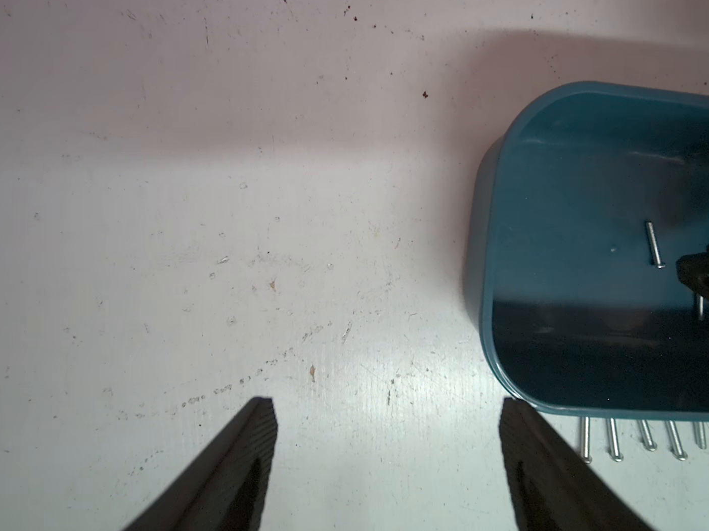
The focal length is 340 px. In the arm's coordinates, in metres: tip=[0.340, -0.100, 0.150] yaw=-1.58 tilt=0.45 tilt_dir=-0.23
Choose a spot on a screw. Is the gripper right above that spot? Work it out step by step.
Screw: at (652, 236)
Spot straight below the gripper: (362, 299)
Error right in the image ≈ 0.210 m
Error up in the image ≈ 0.038 m
Image right, in the arm's axes = (cos(yaw), sin(yaw)) = (cos(-1.58), sin(-1.58)) = (-0.009, -1.000)
Image up, in the arm's axes = (-sin(yaw), cos(yaw)) = (1.000, -0.009)
Move = error right × image right + error up × image up = 0.210 × (-0.009, -1.000) + 0.038 × (1.000, -0.009) = (0.036, -0.210) m
Goal = tip + move = (0.340, -0.100) + (0.036, -0.210) = (0.376, -0.310) m
Distance to move = √(0.036² + (-0.210)²) = 0.213 m
Lined up (within 0.02 m)? 0.213 ≥ 0.02, so no
